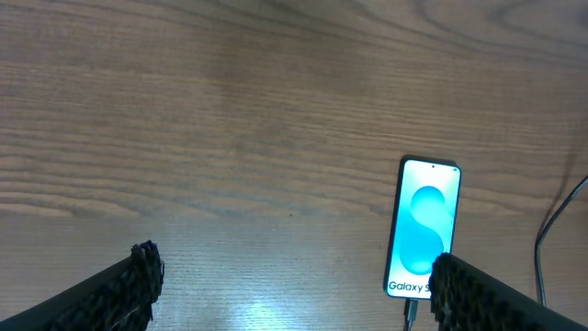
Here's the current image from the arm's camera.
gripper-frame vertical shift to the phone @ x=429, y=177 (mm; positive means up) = -91
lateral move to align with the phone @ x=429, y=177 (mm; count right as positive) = 153
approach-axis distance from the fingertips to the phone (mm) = 231
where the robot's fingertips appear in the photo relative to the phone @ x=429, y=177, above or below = below
